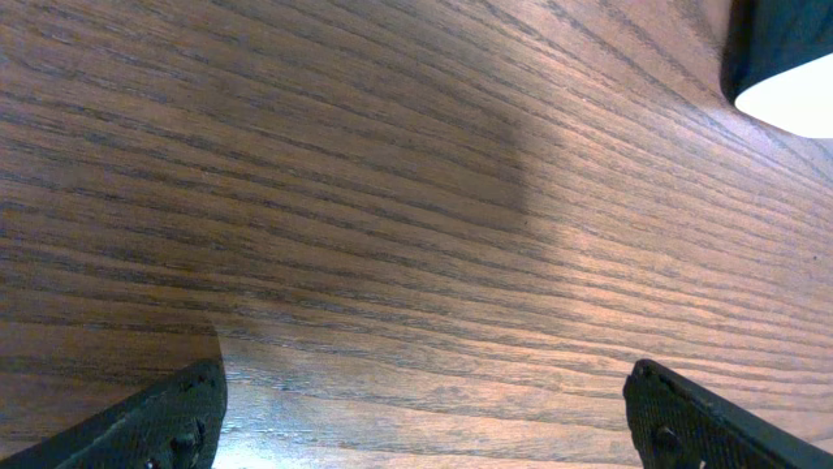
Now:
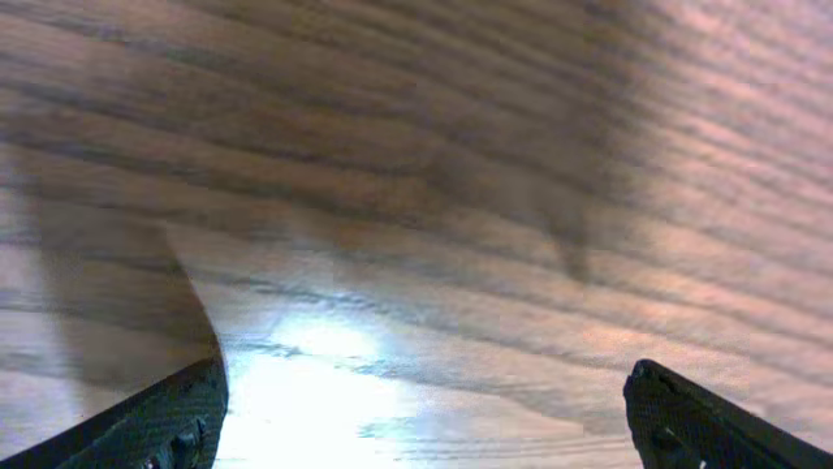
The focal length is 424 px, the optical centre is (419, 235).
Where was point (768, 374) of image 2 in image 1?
out of view
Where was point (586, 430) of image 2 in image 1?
out of view
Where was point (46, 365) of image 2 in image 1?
out of view
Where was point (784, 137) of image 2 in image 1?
[590, 329]
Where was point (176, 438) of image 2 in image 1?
on the gripper
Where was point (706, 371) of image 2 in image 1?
out of view
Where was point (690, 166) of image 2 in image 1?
[516, 367]
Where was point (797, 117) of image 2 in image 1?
[596, 313]
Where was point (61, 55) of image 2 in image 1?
out of view
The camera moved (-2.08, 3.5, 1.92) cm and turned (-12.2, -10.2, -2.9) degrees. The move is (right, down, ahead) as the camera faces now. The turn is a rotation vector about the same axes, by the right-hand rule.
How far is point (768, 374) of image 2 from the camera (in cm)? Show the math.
Match in image 1: out of view, so can't triangulate
Depth ≈ 15.3 cm
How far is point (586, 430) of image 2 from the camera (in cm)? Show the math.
Match in image 1: out of view, so can't triangulate
Depth ≈ 13.4 cm
